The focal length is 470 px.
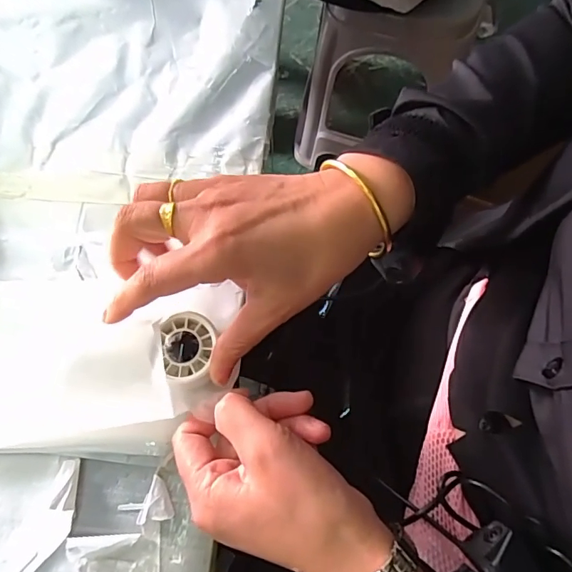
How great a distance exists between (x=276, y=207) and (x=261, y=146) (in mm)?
156

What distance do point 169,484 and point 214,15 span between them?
1.326 feet

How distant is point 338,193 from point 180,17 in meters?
0.300

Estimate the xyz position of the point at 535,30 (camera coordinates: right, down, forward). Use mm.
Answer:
(159, -163, 300)

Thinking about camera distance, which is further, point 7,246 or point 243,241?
point 7,246

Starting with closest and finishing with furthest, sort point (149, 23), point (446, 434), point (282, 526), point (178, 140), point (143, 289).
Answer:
point (282, 526) → point (143, 289) → point (446, 434) → point (178, 140) → point (149, 23)

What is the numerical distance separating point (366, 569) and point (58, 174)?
0.349m

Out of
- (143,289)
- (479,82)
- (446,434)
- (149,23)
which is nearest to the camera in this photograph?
(143,289)

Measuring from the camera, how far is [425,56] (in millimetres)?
861

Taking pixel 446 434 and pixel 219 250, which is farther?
pixel 446 434

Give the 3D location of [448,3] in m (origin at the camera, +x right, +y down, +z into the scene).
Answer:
(0.274, -0.479, 0.788)

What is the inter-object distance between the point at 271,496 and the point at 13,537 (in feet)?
0.596

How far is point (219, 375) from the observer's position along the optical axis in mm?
290

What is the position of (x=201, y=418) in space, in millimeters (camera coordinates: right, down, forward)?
(-52, 81, 288)

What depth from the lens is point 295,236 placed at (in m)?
0.246

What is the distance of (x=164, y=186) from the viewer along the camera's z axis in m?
0.270

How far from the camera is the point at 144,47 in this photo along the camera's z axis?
0.419m

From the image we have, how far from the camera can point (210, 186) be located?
26.8 cm

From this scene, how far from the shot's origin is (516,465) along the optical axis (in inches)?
11.18

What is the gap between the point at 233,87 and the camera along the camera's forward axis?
40.6cm

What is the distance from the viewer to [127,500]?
0.301 metres

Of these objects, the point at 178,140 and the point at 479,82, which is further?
the point at 178,140

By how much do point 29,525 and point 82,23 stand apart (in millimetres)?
418
